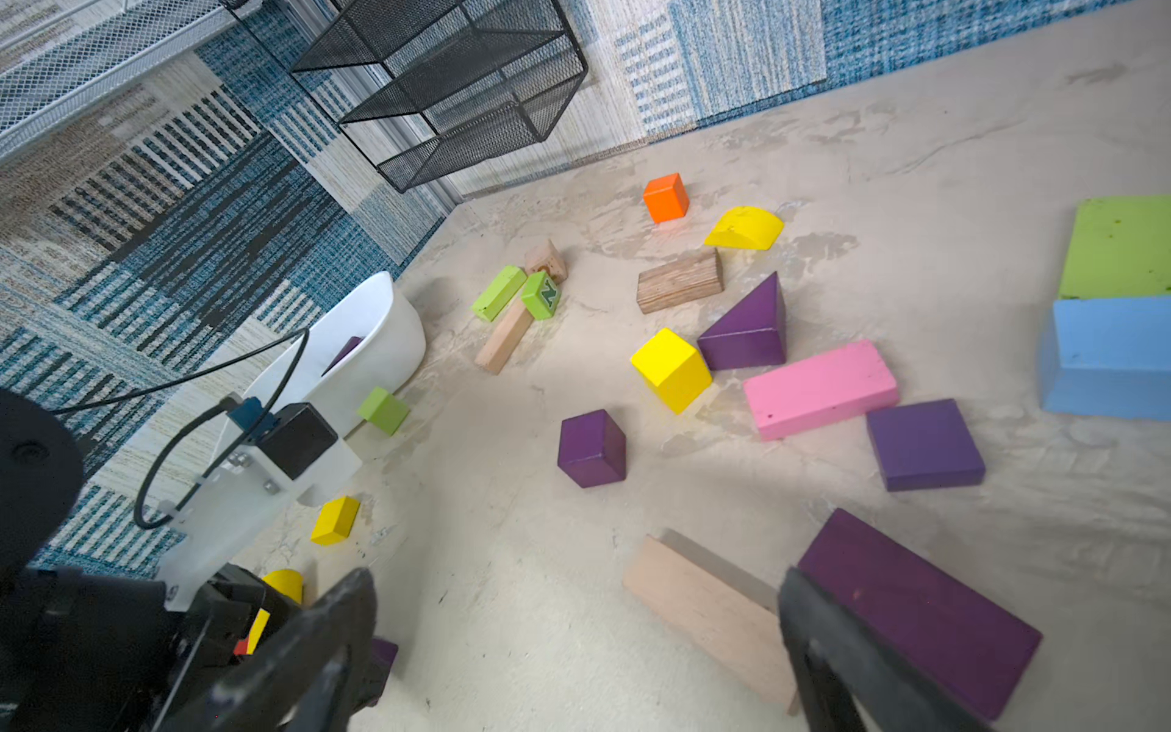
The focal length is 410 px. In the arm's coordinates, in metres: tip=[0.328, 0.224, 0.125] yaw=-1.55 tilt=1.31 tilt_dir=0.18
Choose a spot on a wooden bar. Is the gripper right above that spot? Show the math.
Wooden bar: pixel (704, 609)
Where the gripper would land: (722, 690)
Gap right in the image ≈ 0.002 m
Gap up in the image ≈ 0.023 m
Image right, in the arm's axes = (cos(yaw), sin(yaw)) = (cos(-1.55), sin(-1.55)) = (0.021, -1.000)
Image up, in the arm's axes = (-sin(yaw), cos(yaw)) = (1.000, 0.021)
Move = gap right × image right + gap up × image up = 0.002 × (0.021, -1.000) + 0.023 × (1.000, 0.021) = (0.023, -0.002) m
Goal = tip + move = (0.328, 0.224) + (0.023, -0.002) = (0.351, 0.222) m
Distance to move = √(0.023² + (-0.002)²) = 0.023 m
Lined up (within 0.02 m)? 0.023 ≥ 0.02, so no
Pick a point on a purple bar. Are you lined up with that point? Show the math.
Purple bar: pixel (918, 609)
Where the gripper would land: (722, 690)
Gap right in the image ≈ 0.073 m
Gap up in the image ≈ 0.012 m
Image right, in the arm's axes = (cos(yaw), sin(yaw)) = (cos(-1.55), sin(-1.55)) = (0.021, -1.000)
Image up, in the arm's axes = (-sin(yaw), cos(yaw)) = (1.000, 0.021)
Move = gap right × image right + gap up × image up = 0.073 × (0.021, -1.000) + 0.012 × (1.000, 0.021) = (0.014, -0.073) m
Goal = tip + move = (0.328, 0.224) + (0.014, -0.073) = (0.342, 0.151) m
Distance to move = √(0.014² + (-0.073)²) = 0.074 m
Lined up (within 0.02 m)? 0.074 ≥ 0.02, so no
